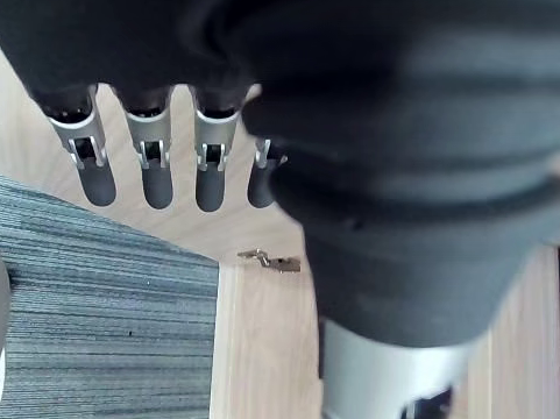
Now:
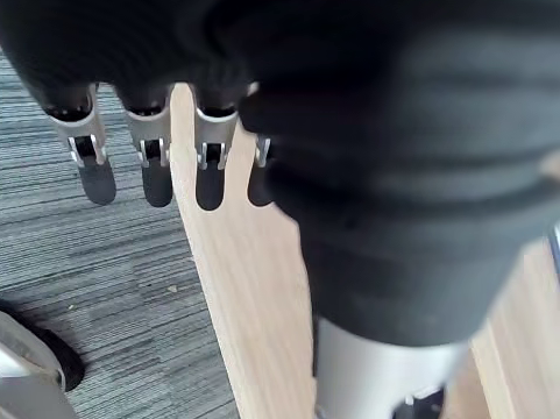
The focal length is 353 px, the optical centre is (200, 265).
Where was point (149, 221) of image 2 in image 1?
[180, 393]
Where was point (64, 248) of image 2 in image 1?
[94, 403]
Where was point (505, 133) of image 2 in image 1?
on the gripper
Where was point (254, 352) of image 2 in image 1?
out of view
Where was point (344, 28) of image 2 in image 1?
on the gripper
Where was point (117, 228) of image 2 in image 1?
[148, 394]
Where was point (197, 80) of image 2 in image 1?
on the gripper
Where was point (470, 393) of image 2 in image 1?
out of view
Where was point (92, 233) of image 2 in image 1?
[125, 393]
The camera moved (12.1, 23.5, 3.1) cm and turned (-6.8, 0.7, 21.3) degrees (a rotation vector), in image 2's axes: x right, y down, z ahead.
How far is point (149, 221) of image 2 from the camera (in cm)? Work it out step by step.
Same point in image 1: (180, 393)
Lens distortion: small
Corrected for the turn = (180, 393) rotated by (6.8, -0.7, -21.3) degrees = (215, 348)
Shift in y = 348 − 221 = 127 px
Pixels from centre = 348 − 265 = 83 px
Depth = (focal length × move down − pixels from centre × move ahead) / shift = (353 × 23.5 − 83 × 3.1) / 127 = (8295.5 − 257.3) / 127 = 8038.2 / 127 = 63.3 cm
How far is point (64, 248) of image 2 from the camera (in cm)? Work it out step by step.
Same point in image 1: (94, 403)
Lens distortion: small
Corrected for the turn = (94, 403) rotated by (6.8, -0.7, -21.3) degrees = (142, 386)
Shift in y = 386 − 248 = 138 px
Pixels from centre = 386 − 265 = 121 px
Depth = (focal length × move down − pixels from centre × move ahead) / shift = (353 × 23.5 − 121 × 3.1) / 138 = (8295.5 − 375.1) / 138 = 7920.4 / 138 = 57.4 cm
